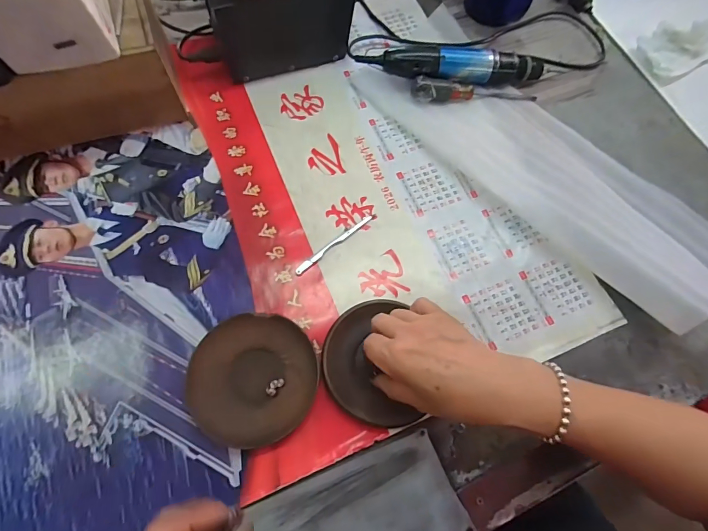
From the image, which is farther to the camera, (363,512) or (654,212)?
(654,212)

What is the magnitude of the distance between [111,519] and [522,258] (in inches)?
17.88

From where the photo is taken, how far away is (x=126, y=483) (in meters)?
0.32

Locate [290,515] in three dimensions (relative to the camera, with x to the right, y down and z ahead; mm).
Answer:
(-52, 205, 315)

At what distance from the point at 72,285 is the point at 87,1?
0.824 feet

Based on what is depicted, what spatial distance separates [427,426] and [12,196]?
0.49 m

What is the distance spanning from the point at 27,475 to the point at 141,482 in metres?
0.10

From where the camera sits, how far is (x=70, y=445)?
0.33m

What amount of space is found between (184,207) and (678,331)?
0.53 m

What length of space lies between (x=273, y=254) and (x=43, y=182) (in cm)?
26.3

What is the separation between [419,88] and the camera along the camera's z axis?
1.535ft

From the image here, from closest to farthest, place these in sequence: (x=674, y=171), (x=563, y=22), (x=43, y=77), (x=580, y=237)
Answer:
(x=43, y=77) → (x=580, y=237) → (x=674, y=171) → (x=563, y=22)

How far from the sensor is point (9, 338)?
0.36 meters

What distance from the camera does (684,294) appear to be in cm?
37.6

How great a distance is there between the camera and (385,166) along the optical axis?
456mm

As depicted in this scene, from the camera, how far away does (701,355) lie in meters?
0.40

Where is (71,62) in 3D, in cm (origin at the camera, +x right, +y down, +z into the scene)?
(-25.0, -17.9, 33.8)

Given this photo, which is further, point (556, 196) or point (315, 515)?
point (556, 196)

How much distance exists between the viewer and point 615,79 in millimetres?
538

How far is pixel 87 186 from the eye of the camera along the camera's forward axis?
0.42 meters

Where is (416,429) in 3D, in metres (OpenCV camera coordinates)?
(0.056, 0.148, 0.346)

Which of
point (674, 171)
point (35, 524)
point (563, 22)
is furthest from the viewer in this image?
point (563, 22)

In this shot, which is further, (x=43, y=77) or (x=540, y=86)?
(x=540, y=86)
